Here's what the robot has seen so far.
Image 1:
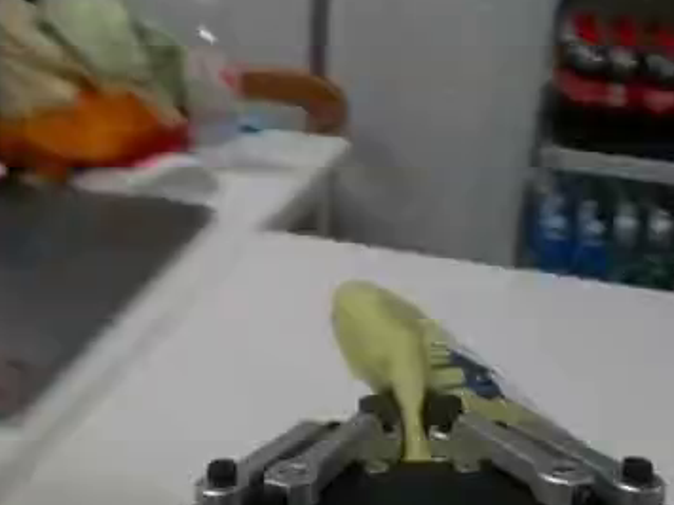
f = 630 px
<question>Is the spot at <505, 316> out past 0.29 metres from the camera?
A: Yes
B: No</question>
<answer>A</answer>
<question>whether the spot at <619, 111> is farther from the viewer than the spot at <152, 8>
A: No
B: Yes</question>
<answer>A</answer>
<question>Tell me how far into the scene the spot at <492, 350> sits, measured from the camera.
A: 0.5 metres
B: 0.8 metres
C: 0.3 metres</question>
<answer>A</answer>
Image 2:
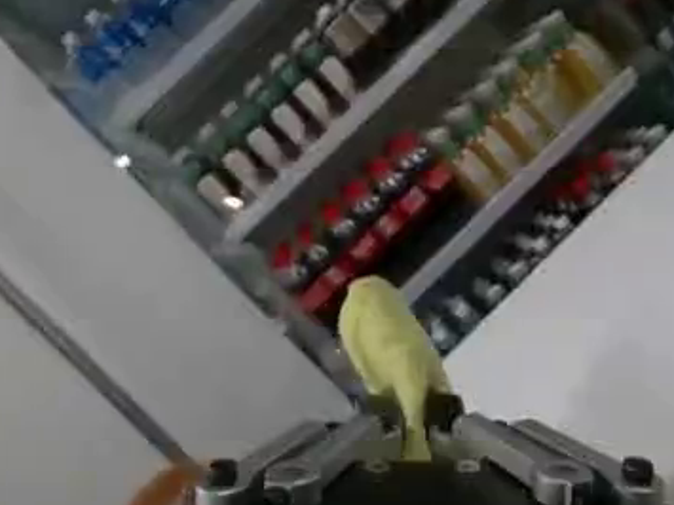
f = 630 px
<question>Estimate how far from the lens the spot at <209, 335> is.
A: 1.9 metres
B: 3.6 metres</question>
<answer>A</answer>
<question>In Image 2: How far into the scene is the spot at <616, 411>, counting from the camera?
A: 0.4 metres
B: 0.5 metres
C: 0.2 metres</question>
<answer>A</answer>
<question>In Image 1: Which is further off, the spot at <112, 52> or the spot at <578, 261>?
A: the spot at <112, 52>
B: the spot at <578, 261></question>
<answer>B</answer>
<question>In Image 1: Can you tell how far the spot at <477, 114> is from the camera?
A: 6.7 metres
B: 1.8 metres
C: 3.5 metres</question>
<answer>B</answer>
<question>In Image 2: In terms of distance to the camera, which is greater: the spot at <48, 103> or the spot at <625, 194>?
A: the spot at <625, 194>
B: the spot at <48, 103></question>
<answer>B</answer>
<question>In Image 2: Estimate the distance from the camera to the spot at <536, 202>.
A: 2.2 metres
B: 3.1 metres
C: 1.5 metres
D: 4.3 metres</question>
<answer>C</answer>
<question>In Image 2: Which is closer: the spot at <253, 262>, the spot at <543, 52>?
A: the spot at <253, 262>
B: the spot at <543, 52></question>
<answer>B</answer>
